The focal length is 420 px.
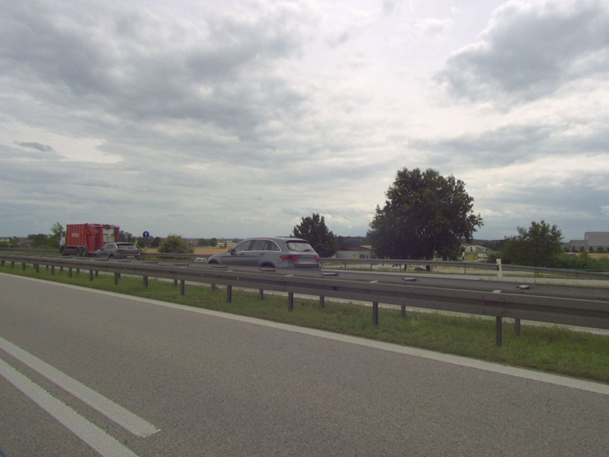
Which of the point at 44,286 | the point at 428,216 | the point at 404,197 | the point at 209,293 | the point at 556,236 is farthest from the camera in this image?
the point at 556,236

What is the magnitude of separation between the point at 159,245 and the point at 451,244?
53.0 metres

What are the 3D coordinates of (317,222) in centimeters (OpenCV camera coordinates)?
(208, -94, 6669)

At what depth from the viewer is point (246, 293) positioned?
39.0 feet

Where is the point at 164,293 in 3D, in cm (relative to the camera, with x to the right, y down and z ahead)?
(-384, 174, 1175)

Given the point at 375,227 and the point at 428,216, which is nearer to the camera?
the point at 428,216

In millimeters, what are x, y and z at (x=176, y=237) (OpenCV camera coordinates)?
(-22630, 1525, 76048)

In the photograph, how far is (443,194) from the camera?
4067cm

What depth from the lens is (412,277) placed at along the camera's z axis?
8053mm

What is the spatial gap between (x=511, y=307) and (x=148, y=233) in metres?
45.6

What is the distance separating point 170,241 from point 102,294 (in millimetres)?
65943

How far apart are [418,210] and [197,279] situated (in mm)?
31372

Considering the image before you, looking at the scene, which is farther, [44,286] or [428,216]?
[428,216]

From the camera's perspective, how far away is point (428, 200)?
36.9m

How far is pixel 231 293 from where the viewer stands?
1168 cm

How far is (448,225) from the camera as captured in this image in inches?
1447

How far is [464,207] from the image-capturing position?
38419 millimetres

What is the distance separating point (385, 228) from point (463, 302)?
3456cm

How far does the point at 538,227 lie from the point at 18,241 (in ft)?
278

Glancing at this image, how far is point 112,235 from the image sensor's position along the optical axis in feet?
138

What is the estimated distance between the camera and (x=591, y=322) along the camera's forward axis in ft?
15.0

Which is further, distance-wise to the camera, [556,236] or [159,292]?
[556,236]

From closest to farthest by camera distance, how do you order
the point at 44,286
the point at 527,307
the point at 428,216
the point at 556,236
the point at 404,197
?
the point at 527,307
the point at 44,286
the point at 428,216
the point at 404,197
the point at 556,236
